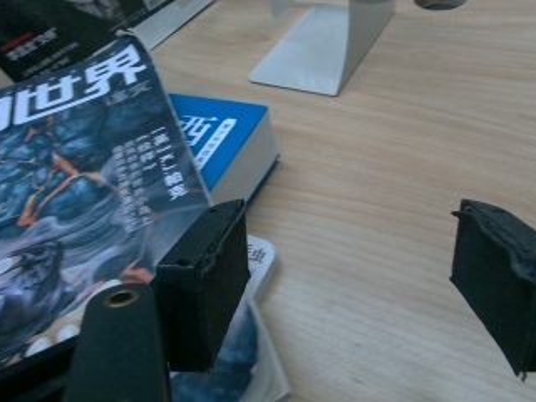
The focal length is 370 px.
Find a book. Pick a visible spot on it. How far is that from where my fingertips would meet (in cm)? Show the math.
Where the fingertips would meet: at (349, 222), depth ≈ 11.2 cm
Book: at (226, 126), depth ≈ 20.1 cm
Ahead = object depth - fingertip depth = 20.1 - 11.2 = 8.9 cm
Right of the fingertips ≈ -6.1 cm
Down from the fingertips ≈ -4.7 cm
Straight-line distance = √(ahead² + right² + down²) = √(8.9² + (-6.1)² + (-4.7)²) = 11.8 cm
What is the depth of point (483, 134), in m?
0.230
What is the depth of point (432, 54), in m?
0.291
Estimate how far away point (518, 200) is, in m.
0.198
